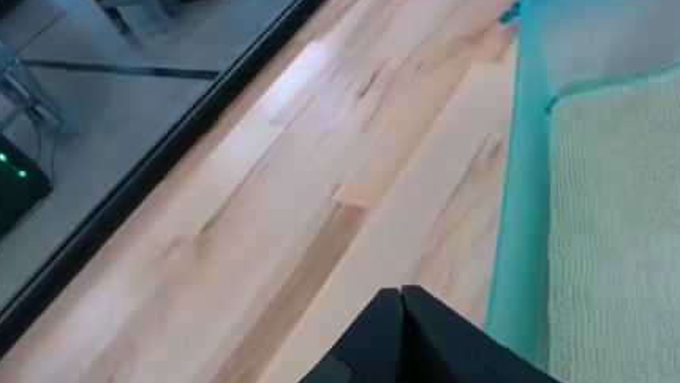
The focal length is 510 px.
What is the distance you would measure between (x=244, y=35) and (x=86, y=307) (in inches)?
98.44

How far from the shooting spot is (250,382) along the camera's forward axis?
277 mm

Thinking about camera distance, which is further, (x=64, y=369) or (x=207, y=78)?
(x=207, y=78)

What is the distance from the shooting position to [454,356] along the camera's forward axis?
0.07 metres

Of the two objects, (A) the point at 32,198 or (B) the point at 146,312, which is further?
(A) the point at 32,198

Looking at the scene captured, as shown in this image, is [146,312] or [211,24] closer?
[146,312]

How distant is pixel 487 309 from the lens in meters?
0.24

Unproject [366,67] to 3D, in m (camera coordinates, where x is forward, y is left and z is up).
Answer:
(0.444, -0.023, 0.106)

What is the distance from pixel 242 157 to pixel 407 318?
360mm

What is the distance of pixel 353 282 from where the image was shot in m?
0.29

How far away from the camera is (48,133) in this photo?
9.423 ft

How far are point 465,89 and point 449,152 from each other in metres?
0.06

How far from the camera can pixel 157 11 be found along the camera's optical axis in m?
3.25

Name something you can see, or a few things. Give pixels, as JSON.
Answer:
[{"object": "folded pale sage towel", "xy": [679, 231]}]

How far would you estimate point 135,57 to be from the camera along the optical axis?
123.54 inches

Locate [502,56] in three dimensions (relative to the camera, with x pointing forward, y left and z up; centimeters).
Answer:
(37.5, -11.8, 9.8)

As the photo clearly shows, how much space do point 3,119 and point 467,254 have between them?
3.00 m

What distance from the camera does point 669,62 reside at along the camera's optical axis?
0.991 ft
